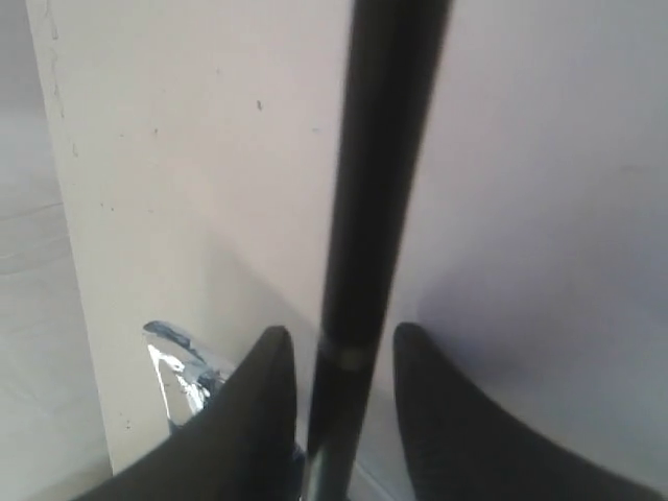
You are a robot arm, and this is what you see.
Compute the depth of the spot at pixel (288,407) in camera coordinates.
Approximately 11 cm
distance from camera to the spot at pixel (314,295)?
Approximately 15 cm
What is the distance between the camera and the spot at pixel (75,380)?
Approximately 72 cm
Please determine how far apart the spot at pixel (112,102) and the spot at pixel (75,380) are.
Approximately 62 cm
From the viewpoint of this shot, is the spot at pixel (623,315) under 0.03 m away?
No
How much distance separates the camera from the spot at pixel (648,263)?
Approximately 7 cm
